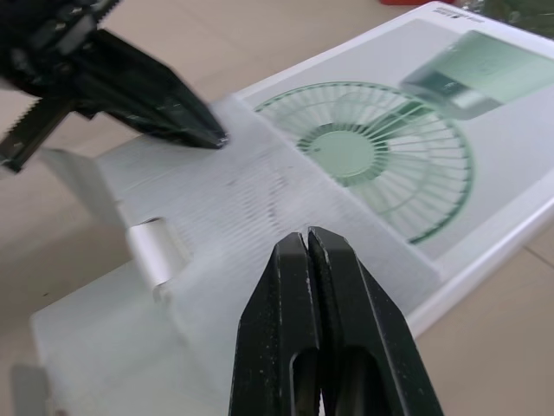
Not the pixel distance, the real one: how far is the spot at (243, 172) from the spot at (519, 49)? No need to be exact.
17 centimetres
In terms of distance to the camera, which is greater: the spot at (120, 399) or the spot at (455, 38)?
the spot at (455, 38)
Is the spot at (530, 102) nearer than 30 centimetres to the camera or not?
yes
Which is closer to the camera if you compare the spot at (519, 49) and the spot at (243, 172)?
the spot at (243, 172)
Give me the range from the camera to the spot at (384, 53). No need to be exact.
20 centimetres
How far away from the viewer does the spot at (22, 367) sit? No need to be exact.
19 centimetres
